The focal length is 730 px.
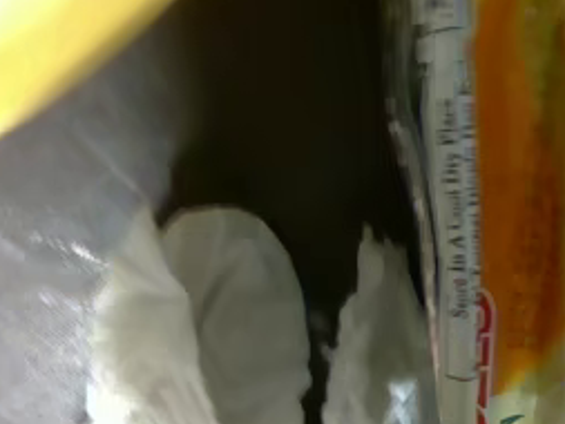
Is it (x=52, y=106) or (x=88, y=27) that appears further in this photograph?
(x=52, y=106)

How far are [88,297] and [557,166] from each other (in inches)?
2.57

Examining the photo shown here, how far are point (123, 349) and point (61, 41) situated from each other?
35 millimetres

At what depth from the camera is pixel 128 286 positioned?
0.09 meters

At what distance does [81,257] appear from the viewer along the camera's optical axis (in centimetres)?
10.4

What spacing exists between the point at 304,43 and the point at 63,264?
0.04 meters

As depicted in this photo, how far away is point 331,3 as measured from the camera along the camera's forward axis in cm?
9.5

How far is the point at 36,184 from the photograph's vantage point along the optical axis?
0.10 metres

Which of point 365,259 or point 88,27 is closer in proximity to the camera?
point 88,27

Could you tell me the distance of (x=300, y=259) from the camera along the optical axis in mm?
103

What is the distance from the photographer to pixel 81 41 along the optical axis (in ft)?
0.26

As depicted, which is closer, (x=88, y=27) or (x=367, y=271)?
(x=88, y=27)

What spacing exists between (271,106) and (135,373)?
0.04 meters

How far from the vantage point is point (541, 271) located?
0.09m

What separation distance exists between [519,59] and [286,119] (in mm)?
31

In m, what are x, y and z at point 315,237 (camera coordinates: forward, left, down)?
(0.102, -0.005, 0.004)

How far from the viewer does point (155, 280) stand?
8.9 centimetres

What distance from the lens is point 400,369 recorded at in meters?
0.10

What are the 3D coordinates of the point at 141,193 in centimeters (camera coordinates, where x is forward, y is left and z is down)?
(10.1, 1.7, -0.2)

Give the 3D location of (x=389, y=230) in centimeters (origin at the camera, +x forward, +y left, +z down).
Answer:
(10.2, -1.5, 0.3)

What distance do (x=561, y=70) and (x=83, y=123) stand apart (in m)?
0.06
